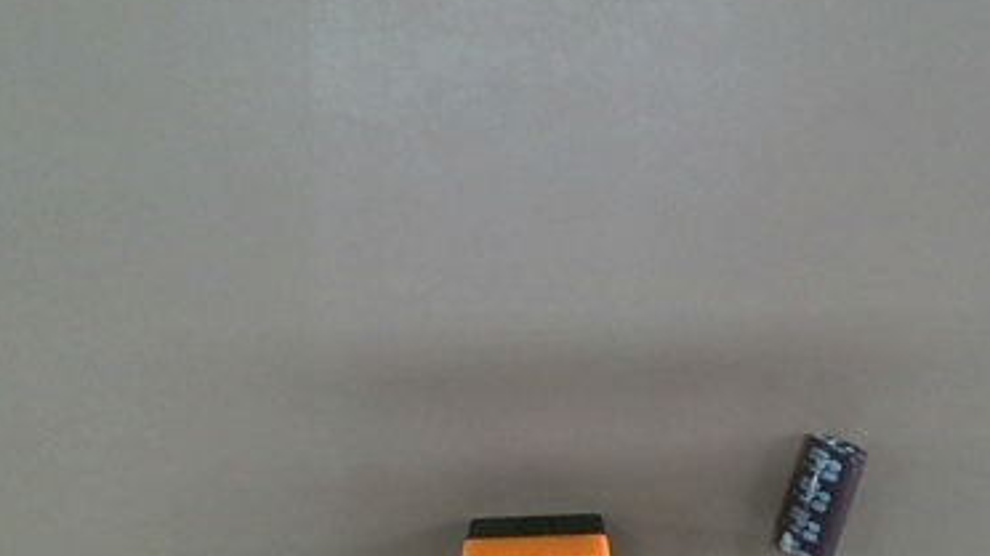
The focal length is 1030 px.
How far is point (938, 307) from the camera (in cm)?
53.3
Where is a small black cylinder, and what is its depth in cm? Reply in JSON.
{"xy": [823, 501], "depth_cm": 52.0}
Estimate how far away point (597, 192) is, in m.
0.520
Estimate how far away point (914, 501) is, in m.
0.547
